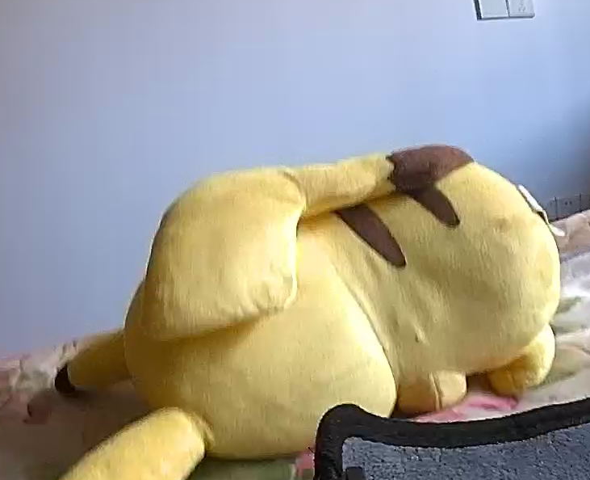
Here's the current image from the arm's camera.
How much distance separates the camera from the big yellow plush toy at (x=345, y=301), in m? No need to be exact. about 0.5 m
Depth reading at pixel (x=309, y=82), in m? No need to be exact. about 1.5 m
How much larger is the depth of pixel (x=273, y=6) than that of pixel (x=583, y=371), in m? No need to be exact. about 0.9 m
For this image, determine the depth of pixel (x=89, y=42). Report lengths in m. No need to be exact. about 1.4 m
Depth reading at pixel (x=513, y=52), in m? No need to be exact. about 1.5 m
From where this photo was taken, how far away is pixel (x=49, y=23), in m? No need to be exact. about 1.4 m
